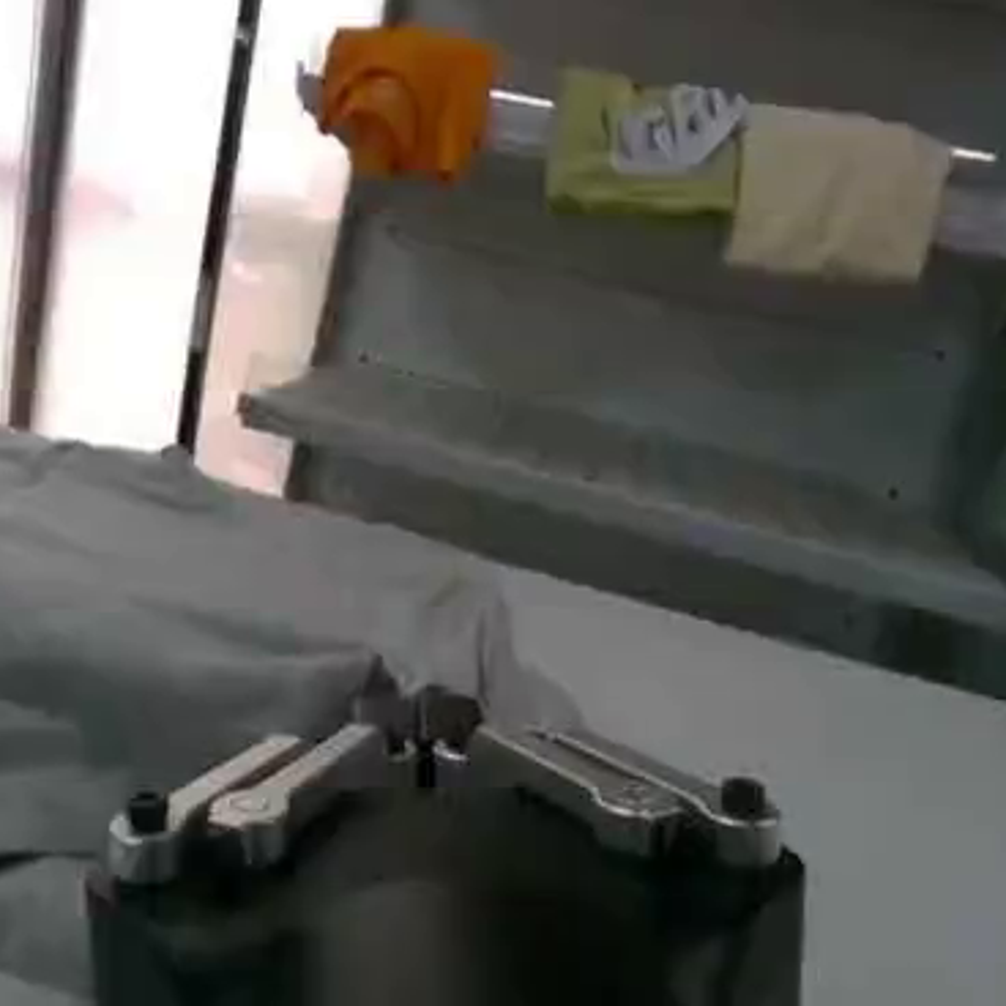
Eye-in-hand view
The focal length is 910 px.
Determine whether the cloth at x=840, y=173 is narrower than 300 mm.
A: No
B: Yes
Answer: B
